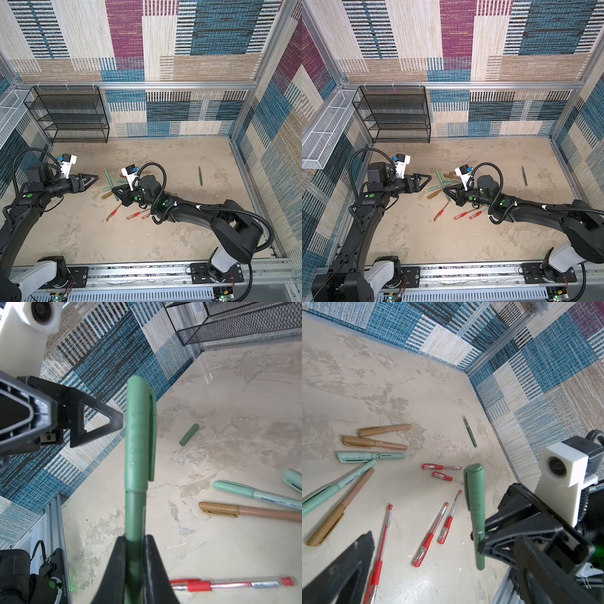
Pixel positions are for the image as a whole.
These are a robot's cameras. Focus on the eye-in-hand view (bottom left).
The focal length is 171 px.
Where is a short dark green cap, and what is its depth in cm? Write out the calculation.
Position in the image: (189, 434)
Endpoints: (180, 445), (198, 424)
Apparent size = sqrt((198 - 180)**2 + (445 - 424)**2) = 28 px
Physical size ~ 6.1 cm
Distance = focal length * physical size / apparent size = 171 * 6.1 / 28 = 37.3 cm
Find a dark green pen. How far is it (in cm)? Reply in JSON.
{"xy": [135, 511], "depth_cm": 8.6}
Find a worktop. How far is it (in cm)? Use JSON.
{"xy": [261, 550], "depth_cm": 21.0}
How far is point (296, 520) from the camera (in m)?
0.20
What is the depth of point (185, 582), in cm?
23.2
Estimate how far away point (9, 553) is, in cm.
30.5
